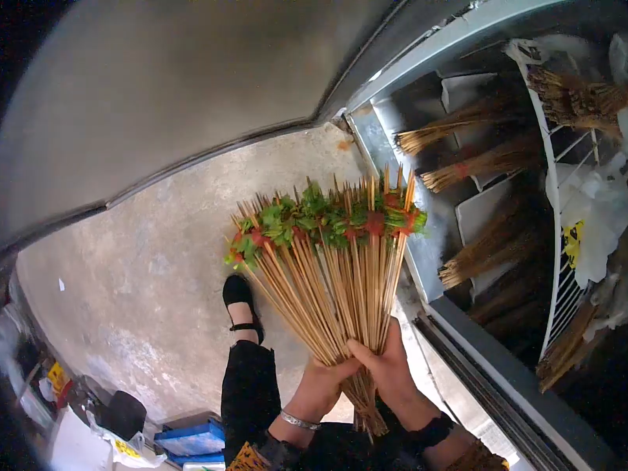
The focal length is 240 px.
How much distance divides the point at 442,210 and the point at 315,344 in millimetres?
445

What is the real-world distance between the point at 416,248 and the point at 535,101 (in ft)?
1.48

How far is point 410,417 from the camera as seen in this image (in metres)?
0.24

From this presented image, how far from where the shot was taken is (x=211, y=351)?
73.0 centimetres

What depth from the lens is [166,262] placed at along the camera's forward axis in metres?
0.68

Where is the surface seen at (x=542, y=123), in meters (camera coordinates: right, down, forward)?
(0.184, -0.100, 0.115)

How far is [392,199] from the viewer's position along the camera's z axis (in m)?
0.28

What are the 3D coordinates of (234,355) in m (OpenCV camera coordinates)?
(-0.214, 0.300, 0.543)

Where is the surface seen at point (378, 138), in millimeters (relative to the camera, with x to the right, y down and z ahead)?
(122, -194, 438)

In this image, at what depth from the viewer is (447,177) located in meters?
0.42

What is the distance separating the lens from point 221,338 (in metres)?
0.72

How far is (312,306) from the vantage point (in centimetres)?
30.8

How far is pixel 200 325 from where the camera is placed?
27.92 inches

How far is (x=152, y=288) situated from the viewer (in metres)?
0.68

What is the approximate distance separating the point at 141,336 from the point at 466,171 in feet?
3.74

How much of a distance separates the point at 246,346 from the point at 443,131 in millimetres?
687
